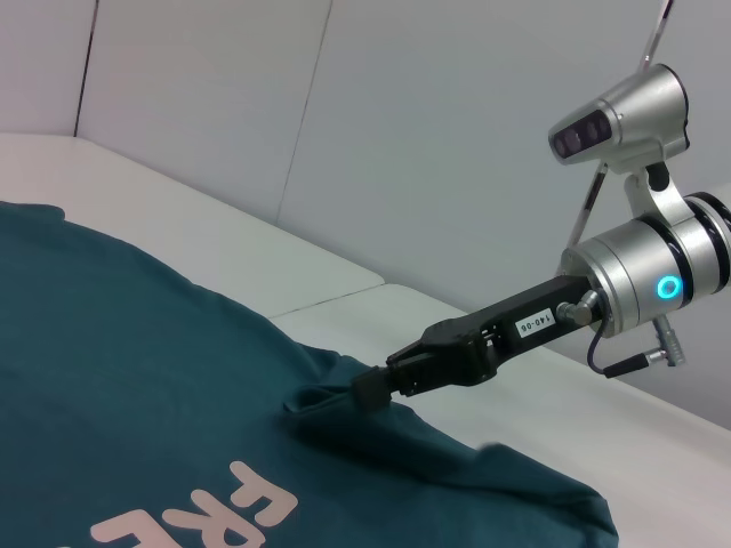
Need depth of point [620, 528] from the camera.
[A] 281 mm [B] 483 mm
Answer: B
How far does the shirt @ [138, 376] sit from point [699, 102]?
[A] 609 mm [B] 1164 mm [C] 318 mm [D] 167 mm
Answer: A
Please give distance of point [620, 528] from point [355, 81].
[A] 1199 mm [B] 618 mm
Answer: B
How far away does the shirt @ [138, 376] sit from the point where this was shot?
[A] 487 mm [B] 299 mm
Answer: A
